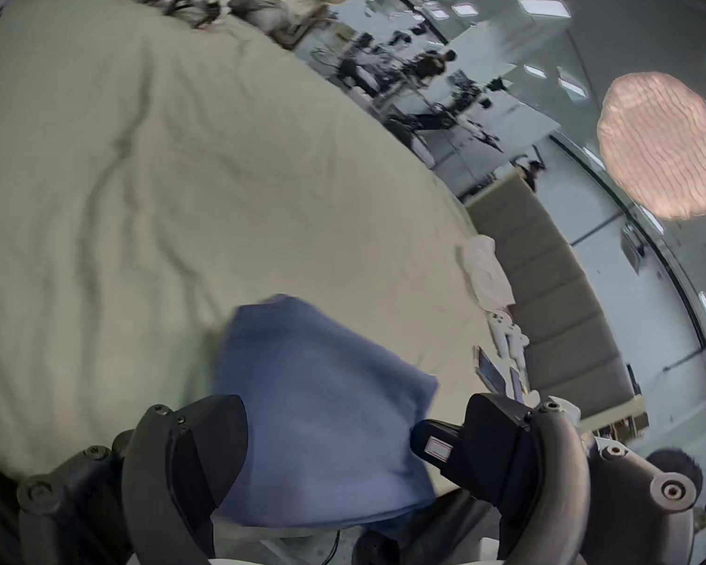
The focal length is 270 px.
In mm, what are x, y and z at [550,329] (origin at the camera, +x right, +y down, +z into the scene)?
(705, 172, 773)

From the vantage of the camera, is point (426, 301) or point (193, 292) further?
point (426, 301)

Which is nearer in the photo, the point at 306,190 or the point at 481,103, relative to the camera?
the point at 306,190

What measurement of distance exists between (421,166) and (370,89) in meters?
3.118

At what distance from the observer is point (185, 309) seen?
0.166m

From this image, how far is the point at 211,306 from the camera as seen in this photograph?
0.182m

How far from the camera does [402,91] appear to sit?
3.415 m

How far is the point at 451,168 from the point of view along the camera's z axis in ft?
10.270

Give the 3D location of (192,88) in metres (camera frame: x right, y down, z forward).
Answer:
(-0.231, -0.274, 0.265)

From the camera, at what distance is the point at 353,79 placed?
304.8cm

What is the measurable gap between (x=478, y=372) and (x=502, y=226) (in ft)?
2.844

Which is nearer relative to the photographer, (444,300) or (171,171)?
(171,171)

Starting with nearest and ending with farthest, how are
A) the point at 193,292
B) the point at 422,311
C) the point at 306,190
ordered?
the point at 193,292, the point at 306,190, the point at 422,311

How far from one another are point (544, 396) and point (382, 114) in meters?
3.912

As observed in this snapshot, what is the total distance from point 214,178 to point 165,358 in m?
0.187

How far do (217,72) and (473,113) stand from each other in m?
2.649

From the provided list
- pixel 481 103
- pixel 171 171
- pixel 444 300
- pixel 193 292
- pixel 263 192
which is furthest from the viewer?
pixel 481 103

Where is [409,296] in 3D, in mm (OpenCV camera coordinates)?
(89, 23, 411)

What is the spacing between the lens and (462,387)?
0.402 metres

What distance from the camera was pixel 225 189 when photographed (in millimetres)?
242

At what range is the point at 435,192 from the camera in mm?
942

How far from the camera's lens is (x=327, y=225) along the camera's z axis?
342 mm

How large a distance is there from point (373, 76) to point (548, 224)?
374.3 centimetres
